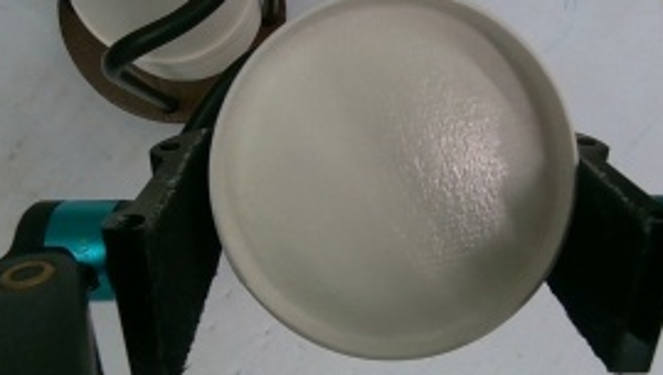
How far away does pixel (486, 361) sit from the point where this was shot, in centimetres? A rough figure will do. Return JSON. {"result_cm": 29}
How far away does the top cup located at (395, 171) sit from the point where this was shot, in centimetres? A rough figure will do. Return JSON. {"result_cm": 10}
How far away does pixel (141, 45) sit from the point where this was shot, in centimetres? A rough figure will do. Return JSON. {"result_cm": 15}
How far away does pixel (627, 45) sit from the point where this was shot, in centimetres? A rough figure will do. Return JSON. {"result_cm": 29}
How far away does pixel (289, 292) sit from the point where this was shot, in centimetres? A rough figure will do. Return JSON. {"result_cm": 9}
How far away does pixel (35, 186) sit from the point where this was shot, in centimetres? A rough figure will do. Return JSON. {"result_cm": 27}
